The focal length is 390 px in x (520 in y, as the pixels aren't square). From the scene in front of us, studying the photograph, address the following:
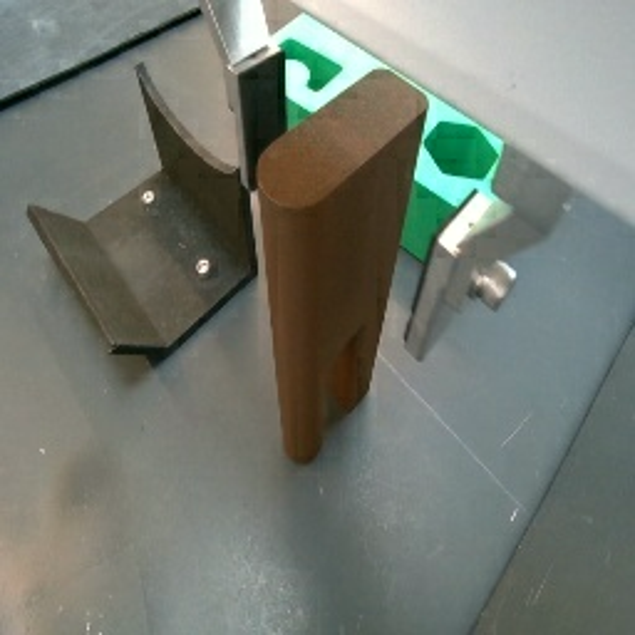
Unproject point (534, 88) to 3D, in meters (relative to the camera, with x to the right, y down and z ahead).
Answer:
(0.037, -0.028, 0.063)

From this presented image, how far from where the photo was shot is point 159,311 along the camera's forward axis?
0.866 ft

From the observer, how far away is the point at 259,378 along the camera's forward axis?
0.251m

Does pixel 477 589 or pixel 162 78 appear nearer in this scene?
pixel 477 589

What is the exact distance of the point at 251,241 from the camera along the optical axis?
267 millimetres

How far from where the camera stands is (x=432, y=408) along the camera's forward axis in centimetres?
24.3

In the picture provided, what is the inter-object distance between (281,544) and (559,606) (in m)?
0.131

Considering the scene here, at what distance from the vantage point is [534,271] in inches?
11.56

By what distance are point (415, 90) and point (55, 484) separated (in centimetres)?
23.8

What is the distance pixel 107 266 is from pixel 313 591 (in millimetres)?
211

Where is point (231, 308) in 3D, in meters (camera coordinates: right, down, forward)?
(-0.055, -0.006, 0.275)

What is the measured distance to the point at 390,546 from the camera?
0.207m

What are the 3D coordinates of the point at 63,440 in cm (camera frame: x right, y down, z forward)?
(-14.8, 5.4, 23.0)

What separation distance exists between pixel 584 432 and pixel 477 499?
71mm

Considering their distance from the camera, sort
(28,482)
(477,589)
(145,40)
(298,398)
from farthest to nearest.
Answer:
1. (145,40)
2. (28,482)
3. (477,589)
4. (298,398)

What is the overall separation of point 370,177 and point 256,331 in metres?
0.161

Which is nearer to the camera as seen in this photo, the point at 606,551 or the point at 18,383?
the point at 606,551

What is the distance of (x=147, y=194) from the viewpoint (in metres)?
0.307

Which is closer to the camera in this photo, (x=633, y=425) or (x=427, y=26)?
(x=427, y=26)

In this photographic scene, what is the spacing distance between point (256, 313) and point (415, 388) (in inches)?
4.47

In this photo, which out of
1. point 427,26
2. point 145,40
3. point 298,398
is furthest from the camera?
point 145,40

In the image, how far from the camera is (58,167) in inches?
13.31

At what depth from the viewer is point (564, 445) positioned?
9.20 inches
